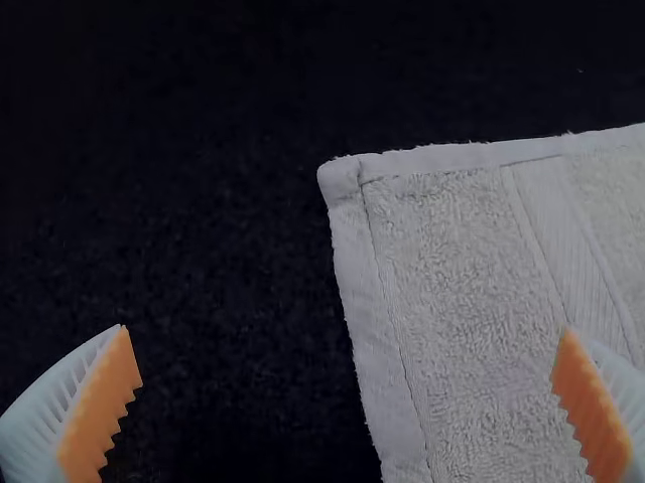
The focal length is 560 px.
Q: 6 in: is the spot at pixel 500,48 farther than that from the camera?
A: yes
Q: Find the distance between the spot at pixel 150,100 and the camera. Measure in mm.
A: 182 mm
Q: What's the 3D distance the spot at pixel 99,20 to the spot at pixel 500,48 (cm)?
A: 17.2 cm
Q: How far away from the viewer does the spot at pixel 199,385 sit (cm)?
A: 14.4 cm
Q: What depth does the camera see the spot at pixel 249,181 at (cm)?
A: 17.0 cm
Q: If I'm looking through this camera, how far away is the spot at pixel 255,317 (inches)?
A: 6.0 in
